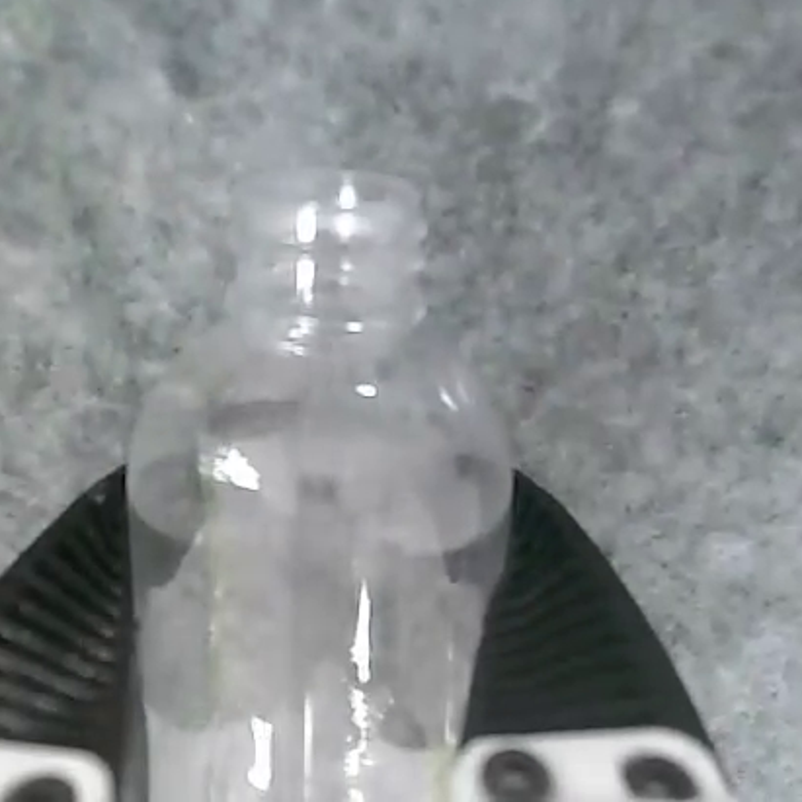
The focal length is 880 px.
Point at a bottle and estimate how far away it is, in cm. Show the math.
Position in the image: (320, 479)
Edges: (129, 485), (510, 485)
Size in the image = 510 - 129 = 381 px
True size ~ 4.9 cm
Depth = focal length * true size / size in the image = 880 * 4.9 / 381 = 11.3 cm
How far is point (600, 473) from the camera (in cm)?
12.4
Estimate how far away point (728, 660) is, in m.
0.138
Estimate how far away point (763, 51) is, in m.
0.103
